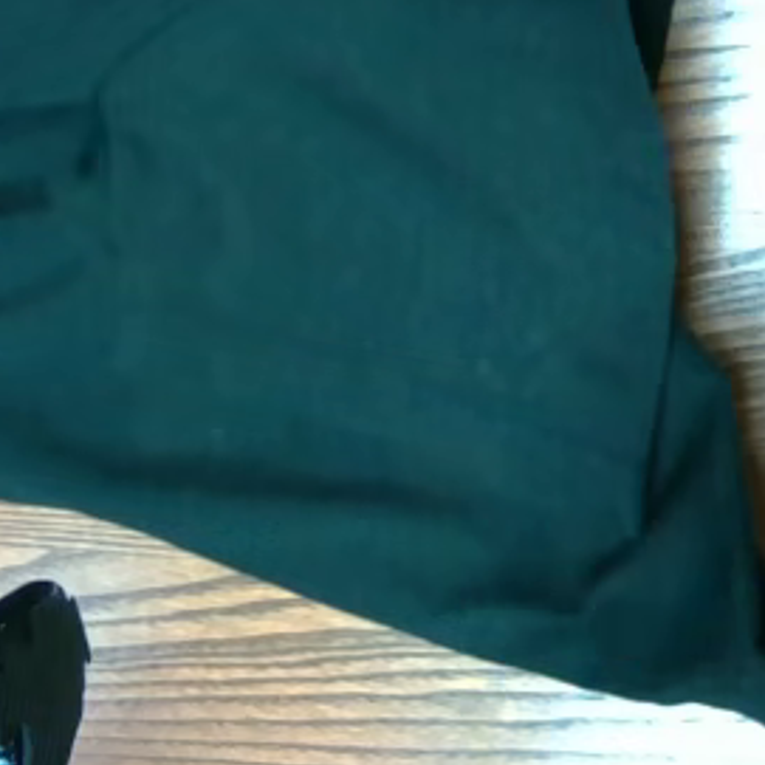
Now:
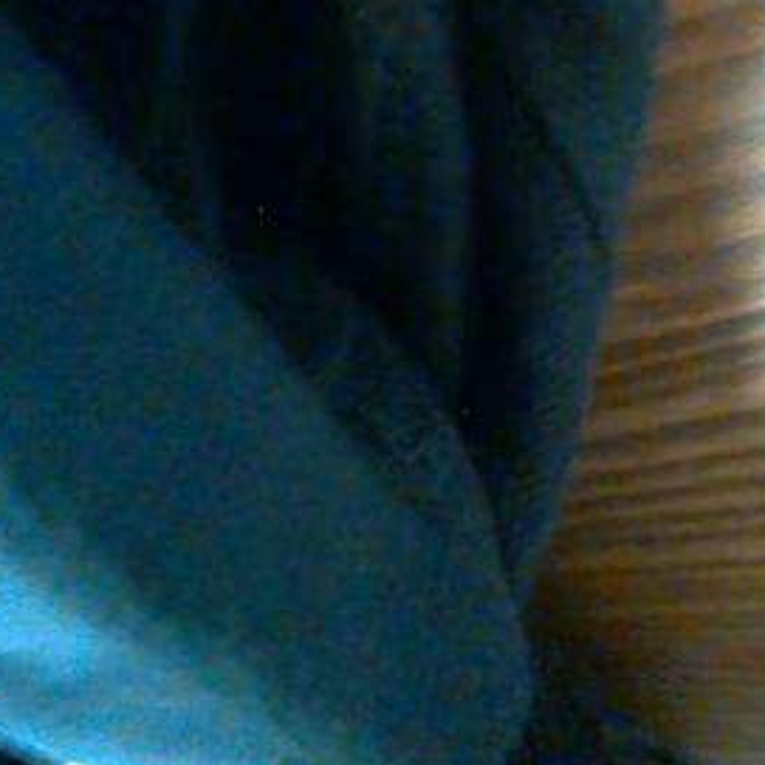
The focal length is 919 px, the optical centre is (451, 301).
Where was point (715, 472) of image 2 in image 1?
out of view
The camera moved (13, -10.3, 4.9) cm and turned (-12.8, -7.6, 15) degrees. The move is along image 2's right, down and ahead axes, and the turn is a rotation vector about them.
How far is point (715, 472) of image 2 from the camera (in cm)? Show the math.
In image 1: out of view, so can't triangulate
Depth: about 11.8 cm
